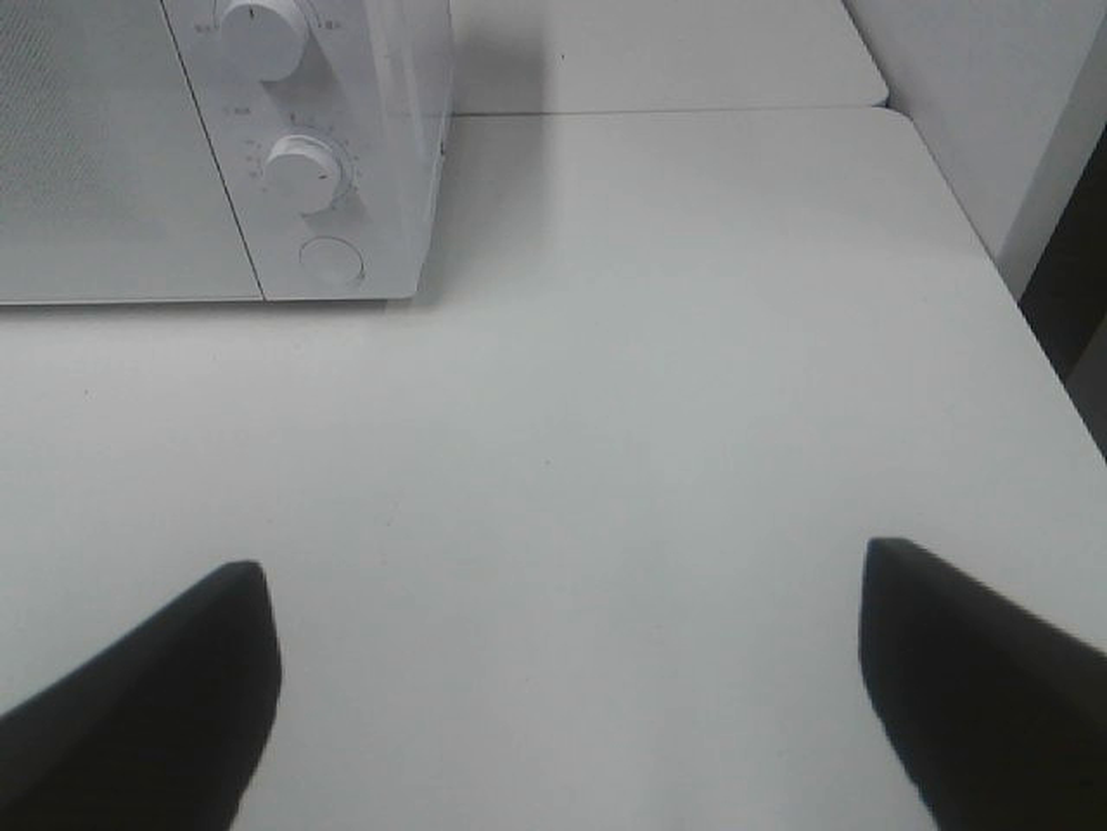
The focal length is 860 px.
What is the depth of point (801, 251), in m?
0.594
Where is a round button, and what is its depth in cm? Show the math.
Pixel: (329, 258)
Edges: (301, 262), (362, 262)
Apparent size = 362 - 301 = 61 px
True size: about 3.5 cm
Distance from the camera = focal length * true size / apparent size = 860 * 3.5 / 61 = 49.3 cm
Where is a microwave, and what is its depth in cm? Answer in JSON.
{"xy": [201, 148], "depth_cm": 45.5}
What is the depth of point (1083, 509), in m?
0.448
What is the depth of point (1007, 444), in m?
0.478
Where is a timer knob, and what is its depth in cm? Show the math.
Pixel: (263, 33)
Edges: (220, 40), (307, 40)
Apparent size = 307 - 220 = 87 px
True size: about 4.0 cm
Distance from the camera = focal length * true size / apparent size = 860 * 4.0 / 87 = 39.5 cm
